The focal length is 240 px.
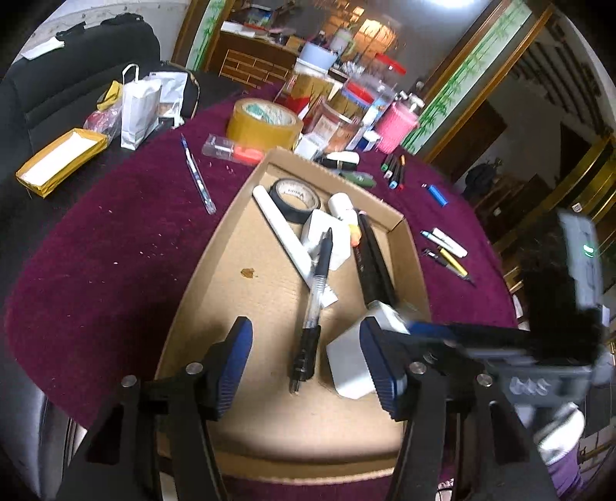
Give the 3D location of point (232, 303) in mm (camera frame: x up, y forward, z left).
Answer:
(-34, 171, 56)

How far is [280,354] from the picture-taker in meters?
0.164

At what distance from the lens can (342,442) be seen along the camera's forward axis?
0.462 feet

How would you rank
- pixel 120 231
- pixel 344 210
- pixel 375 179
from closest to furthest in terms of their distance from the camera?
pixel 120 231 < pixel 344 210 < pixel 375 179

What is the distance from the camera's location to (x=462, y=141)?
3718 millimetres

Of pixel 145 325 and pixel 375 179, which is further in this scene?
pixel 375 179

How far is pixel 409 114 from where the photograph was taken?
48.6 centimetres

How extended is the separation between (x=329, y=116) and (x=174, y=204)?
0.282 m

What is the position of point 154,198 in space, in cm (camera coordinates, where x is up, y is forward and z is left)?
(5.9, 19.1, 14.8)

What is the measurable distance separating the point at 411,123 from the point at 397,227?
15.24 inches

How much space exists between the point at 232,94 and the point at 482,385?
1309 millimetres

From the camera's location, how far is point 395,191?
0.458 meters

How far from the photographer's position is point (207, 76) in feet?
3.067

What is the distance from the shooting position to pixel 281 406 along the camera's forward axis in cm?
14.2

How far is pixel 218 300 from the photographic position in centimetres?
16.6

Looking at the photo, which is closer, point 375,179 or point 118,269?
point 118,269

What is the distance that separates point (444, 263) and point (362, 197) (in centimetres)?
21.9

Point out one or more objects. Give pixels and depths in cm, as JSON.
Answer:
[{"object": "black pen", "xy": [313, 305], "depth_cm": 18.0}, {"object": "white box", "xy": [341, 245], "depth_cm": 23.1}, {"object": "brown cardboard tray", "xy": [200, 277], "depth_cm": 14.3}, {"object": "small white bottle", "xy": [341, 204], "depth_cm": 27.6}, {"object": "long white tube", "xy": [283, 235], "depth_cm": 22.0}, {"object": "purple table", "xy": [116, 238], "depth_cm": 15.2}]
